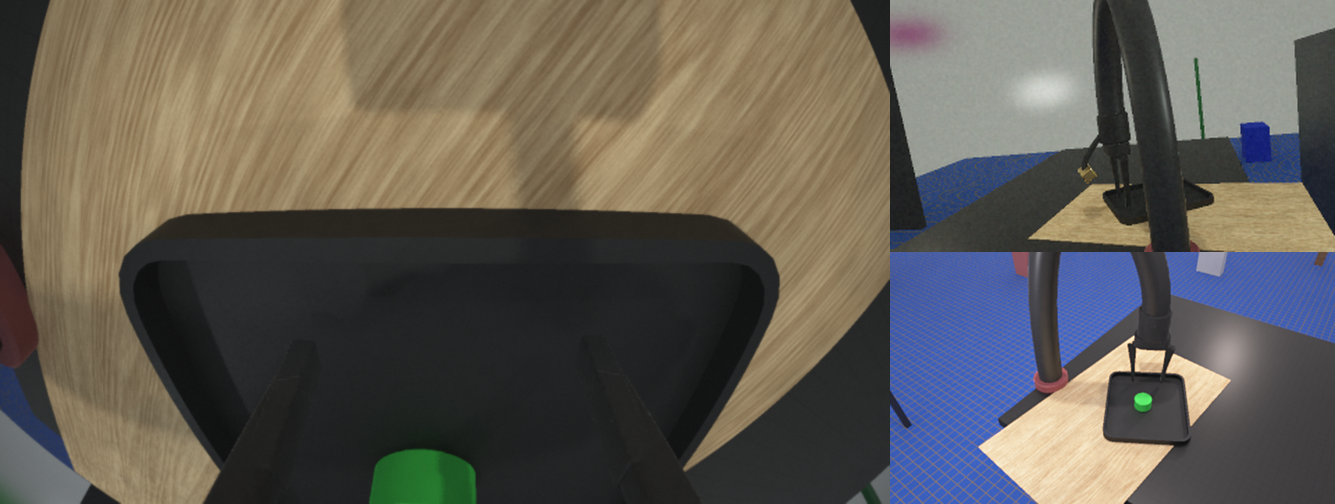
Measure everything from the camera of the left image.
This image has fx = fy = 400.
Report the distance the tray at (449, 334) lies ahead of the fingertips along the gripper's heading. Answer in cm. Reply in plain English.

The along-axis distance from the fingertips to the tray at (449, 334) works out to 1.1 cm.

